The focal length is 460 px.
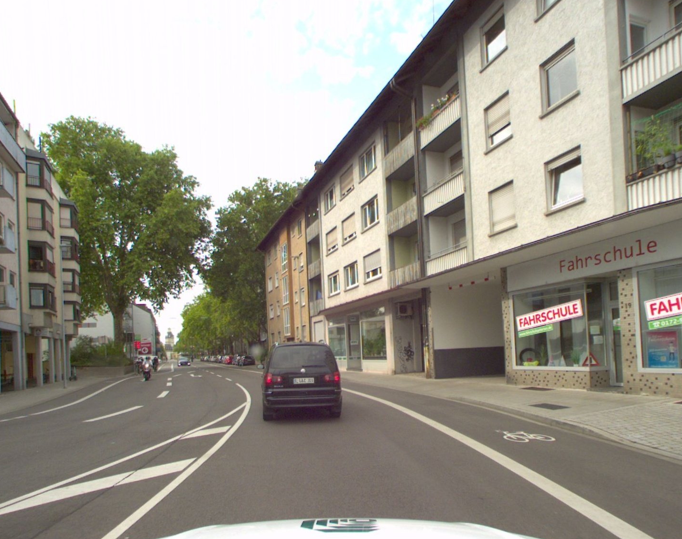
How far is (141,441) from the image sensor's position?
7.87 metres

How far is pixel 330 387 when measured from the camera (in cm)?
925

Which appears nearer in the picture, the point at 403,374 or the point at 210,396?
the point at 210,396

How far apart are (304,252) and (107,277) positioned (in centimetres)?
3151

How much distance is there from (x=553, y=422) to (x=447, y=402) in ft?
13.3

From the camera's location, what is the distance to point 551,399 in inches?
430

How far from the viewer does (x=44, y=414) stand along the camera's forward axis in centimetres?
1426

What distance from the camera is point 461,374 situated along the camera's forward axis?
756 inches

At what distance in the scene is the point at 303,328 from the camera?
37.2m

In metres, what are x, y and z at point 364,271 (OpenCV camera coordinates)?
(1.32, 0.17, 26.08)

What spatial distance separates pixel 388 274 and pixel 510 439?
15.9m

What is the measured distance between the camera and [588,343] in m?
13.0

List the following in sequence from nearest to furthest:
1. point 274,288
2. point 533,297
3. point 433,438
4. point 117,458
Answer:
point 117,458 → point 433,438 → point 533,297 → point 274,288

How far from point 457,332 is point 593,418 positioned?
441 inches

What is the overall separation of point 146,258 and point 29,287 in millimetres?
19737

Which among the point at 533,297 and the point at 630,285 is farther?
the point at 533,297

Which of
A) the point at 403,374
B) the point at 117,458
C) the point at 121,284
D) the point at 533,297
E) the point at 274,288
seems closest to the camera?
the point at 117,458

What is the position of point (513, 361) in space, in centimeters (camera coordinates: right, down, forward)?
(547, 291, 1450)

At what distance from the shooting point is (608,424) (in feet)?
25.5

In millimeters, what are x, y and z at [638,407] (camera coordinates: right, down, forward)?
(5852, 2693, 8917)

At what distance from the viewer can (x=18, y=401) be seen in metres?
20.4

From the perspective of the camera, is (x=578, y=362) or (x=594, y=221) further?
(x=578, y=362)

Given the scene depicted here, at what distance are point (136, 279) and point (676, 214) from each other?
4617 centimetres
